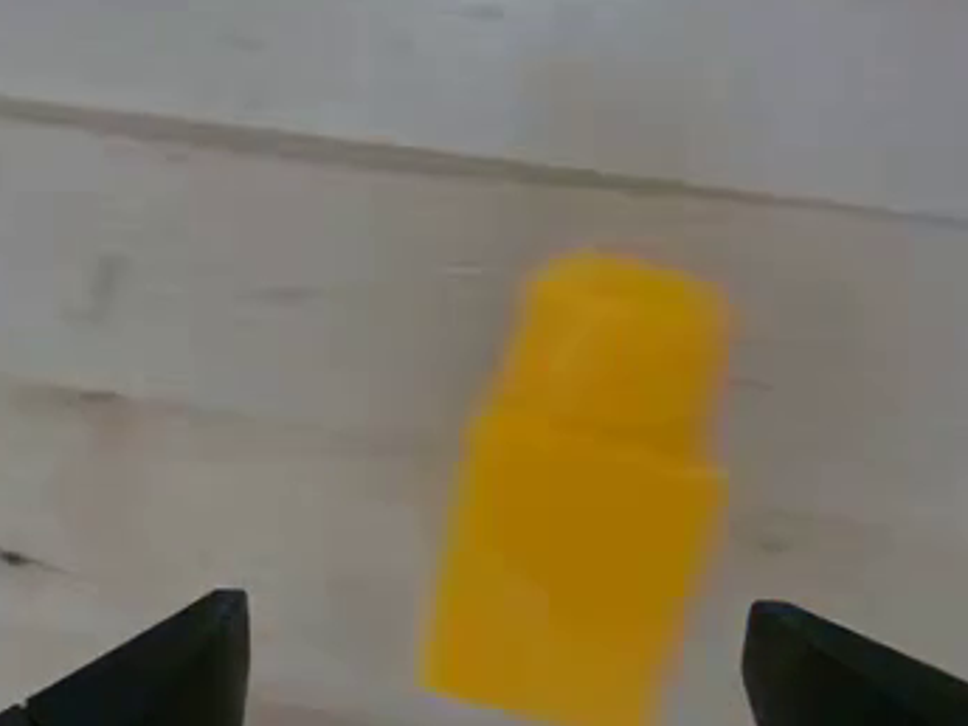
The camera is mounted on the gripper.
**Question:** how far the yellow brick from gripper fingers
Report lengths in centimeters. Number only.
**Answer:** 1.9

